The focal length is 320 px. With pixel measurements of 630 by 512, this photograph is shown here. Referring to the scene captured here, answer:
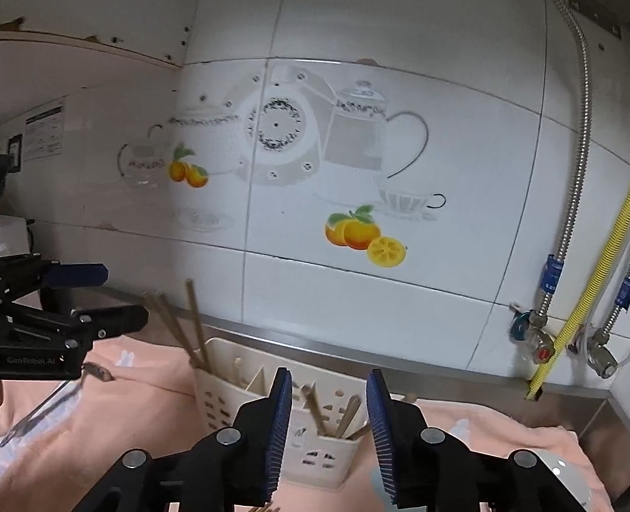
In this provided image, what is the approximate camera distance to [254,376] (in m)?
0.332

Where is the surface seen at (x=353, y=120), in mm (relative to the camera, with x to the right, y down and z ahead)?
(41, -154, 331)

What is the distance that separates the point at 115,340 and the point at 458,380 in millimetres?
559

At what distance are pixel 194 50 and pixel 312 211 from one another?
0.915ft

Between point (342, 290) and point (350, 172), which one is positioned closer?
point (350, 172)

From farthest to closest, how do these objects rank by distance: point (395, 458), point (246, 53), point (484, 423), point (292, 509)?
point (484, 423) → point (246, 53) → point (292, 509) → point (395, 458)

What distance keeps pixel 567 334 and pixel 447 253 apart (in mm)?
221

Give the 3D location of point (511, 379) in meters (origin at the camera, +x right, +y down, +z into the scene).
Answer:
(0.291, 0.173, 0.373)

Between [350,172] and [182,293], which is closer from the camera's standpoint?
[350,172]

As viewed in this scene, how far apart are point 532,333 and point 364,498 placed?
0.950 ft

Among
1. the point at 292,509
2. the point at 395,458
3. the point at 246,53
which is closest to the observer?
the point at 395,458

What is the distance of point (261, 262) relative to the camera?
0.403 m

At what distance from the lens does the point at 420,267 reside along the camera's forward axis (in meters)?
0.364

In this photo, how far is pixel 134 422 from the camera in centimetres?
34.2

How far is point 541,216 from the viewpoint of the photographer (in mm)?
311

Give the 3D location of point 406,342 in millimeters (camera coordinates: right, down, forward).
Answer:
(122, 113, 396)

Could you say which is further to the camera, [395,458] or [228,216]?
[228,216]

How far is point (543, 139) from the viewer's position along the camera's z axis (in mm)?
285

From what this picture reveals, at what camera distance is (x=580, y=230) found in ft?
0.980

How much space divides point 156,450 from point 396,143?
1.556ft

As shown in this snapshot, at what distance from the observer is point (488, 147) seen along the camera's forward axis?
1.005 feet

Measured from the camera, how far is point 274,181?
370 millimetres

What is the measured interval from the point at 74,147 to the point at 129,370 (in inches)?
15.55
